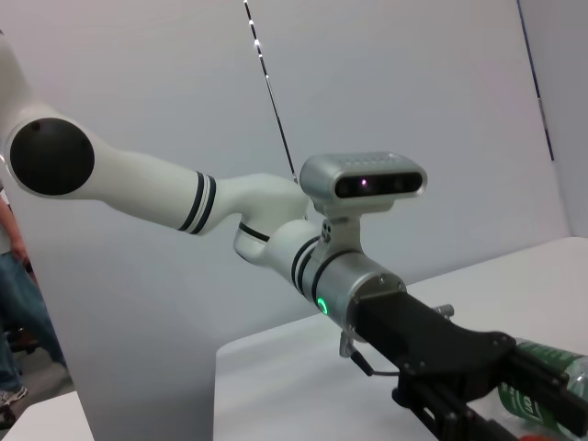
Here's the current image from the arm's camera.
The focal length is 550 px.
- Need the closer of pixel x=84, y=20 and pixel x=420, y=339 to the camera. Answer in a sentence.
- That's pixel x=420, y=339.
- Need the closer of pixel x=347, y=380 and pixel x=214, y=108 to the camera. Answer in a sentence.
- That's pixel x=347, y=380.
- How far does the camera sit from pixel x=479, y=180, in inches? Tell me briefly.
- 35.2 inches, roughly.
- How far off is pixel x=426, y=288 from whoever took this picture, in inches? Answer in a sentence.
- The depth is 33.0 inches.
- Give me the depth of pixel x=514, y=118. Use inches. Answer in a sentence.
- I'd say 34.9 inches.
